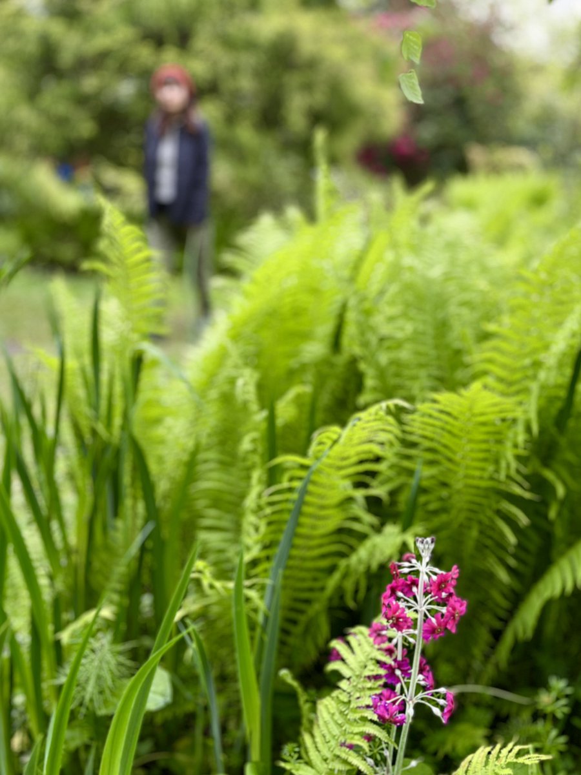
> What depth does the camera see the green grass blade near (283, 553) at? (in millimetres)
1721 millimetres
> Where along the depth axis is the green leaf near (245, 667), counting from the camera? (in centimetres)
164.5 centimetres
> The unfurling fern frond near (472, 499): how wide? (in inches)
7.0 inches
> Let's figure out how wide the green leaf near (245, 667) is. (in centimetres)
2.1 centimetres
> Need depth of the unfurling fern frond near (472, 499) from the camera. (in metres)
2.047 metres
